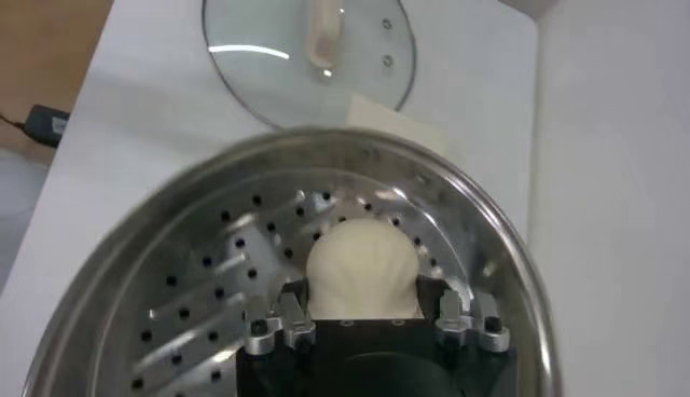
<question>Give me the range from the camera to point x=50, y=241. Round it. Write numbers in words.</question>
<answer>Thirty-four centimetres</answer>
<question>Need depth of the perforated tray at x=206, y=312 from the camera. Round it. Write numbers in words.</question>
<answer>Twenty-four centimetres</answer>
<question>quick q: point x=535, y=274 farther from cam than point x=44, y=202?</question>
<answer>No</answer>
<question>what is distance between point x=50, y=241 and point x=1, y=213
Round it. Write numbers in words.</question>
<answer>Fifty-seven centimetres</answer>
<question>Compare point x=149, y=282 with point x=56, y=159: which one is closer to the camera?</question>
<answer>Point x=149, y=282</answer>
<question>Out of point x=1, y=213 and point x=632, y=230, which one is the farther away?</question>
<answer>Point x=1, y=213</answer>
